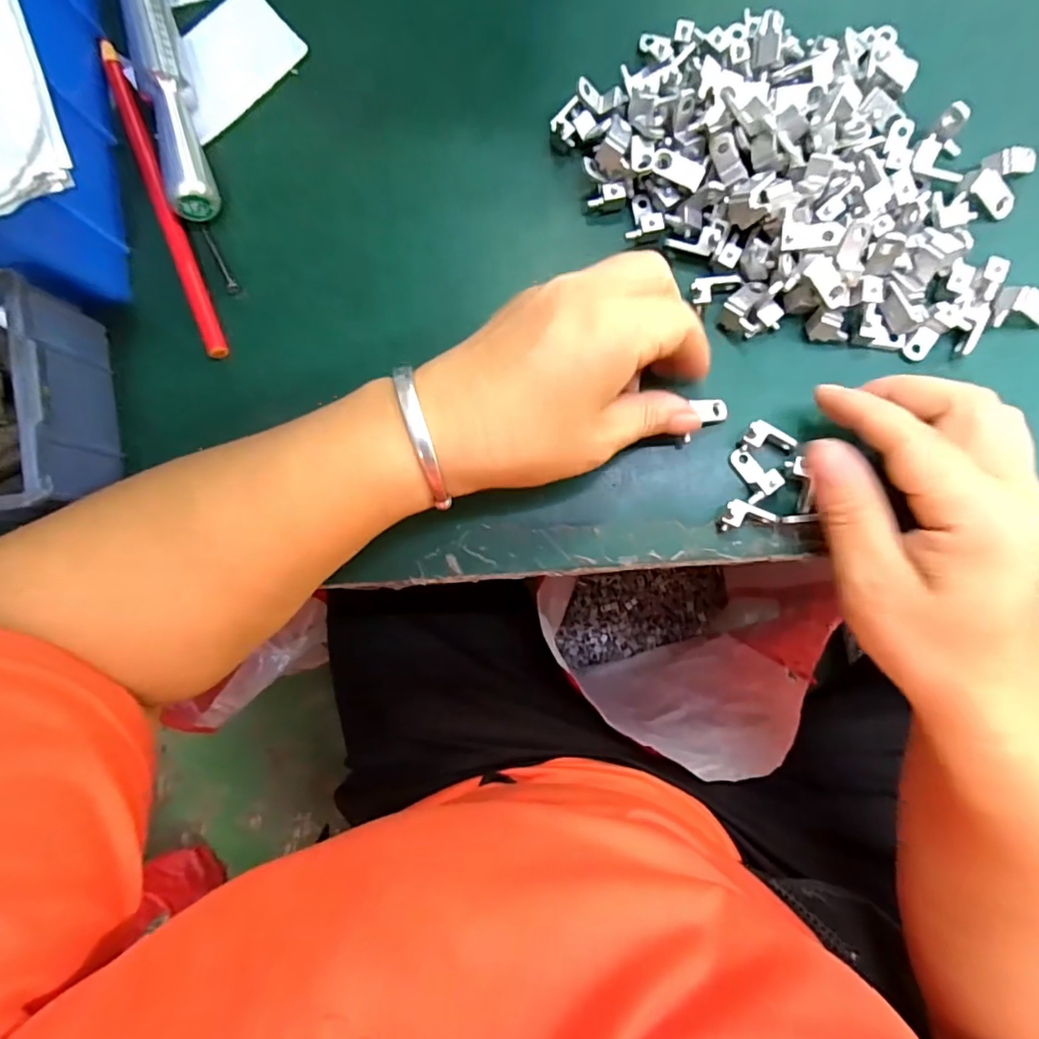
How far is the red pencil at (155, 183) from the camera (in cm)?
26.2
